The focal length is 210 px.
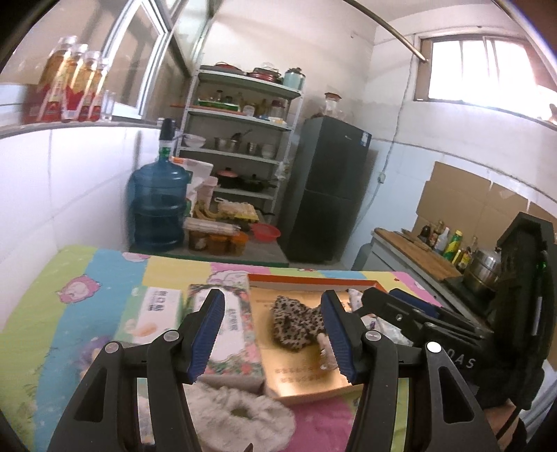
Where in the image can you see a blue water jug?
[158, 205]

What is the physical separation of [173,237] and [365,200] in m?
1.91

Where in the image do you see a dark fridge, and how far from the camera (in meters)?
[327,188], 1.964 meters

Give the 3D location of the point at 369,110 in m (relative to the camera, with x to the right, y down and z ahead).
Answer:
(1.116, -1.502, 2.030)

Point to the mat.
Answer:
[70, 296]

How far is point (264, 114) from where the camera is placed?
194.2cm

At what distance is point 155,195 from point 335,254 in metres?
2.03

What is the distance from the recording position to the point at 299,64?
1.80m

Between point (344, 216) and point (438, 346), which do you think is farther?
point (344, 216)

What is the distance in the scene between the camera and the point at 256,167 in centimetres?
217.6

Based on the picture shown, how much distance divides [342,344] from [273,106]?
7.556ft

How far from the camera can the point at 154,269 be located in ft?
1.17

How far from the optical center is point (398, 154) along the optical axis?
1685mm

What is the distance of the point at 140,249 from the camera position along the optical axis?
34.39 inches

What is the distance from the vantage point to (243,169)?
2.15 meters

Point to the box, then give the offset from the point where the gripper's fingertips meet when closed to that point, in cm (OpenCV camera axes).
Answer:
(310, 280), offset (6.8, 4.6, 27.3)

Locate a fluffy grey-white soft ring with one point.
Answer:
(240, 414)

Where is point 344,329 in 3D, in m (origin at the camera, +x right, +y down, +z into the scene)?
(0.029, 0.038, 0.082)

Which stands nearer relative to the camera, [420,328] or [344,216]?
[420,328]

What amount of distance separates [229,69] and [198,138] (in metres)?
0.71

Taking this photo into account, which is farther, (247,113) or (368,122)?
(368,122)

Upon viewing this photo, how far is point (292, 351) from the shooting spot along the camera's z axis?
26.8cm
